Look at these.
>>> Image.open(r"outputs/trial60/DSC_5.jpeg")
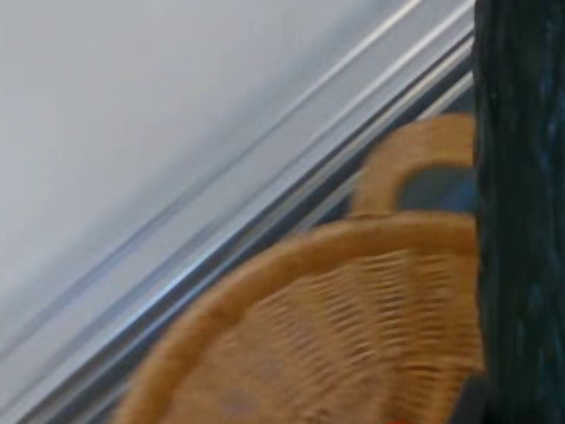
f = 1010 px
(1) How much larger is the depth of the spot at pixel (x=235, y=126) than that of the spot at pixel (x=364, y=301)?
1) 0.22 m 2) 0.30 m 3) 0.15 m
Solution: 3
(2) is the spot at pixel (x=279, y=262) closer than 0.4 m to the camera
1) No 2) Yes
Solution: 1
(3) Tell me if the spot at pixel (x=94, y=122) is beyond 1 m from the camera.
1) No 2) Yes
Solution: 1
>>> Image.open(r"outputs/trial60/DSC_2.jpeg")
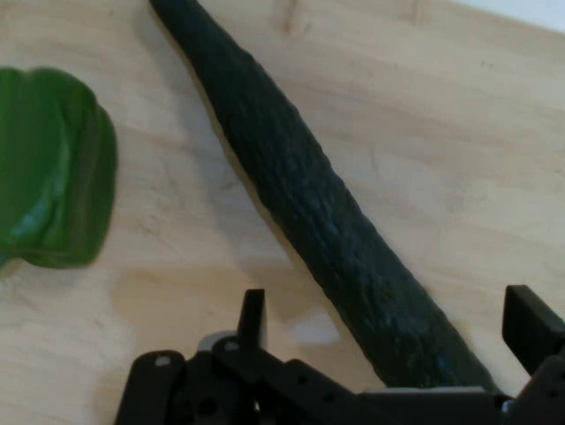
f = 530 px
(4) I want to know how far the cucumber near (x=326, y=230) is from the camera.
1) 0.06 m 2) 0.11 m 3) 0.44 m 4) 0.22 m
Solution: 4
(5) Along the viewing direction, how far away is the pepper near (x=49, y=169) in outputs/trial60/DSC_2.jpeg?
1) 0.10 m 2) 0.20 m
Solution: 2
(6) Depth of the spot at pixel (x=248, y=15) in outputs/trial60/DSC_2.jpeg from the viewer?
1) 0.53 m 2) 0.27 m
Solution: 2
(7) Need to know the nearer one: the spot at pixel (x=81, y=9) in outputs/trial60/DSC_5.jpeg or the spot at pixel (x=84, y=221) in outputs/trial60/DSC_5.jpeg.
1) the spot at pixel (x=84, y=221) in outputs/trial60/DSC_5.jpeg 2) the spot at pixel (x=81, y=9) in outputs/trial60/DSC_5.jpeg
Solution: 2
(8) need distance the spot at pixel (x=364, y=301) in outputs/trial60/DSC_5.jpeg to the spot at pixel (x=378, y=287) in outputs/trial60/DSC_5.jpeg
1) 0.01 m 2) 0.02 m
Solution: 1
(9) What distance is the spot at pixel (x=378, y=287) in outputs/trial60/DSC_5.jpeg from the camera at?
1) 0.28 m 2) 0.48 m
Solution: 2
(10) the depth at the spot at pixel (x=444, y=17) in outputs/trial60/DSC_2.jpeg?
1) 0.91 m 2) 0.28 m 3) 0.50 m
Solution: 2
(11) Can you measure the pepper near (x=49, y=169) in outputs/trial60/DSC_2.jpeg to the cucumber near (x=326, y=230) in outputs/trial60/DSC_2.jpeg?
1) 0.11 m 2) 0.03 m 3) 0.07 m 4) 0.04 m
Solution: 1
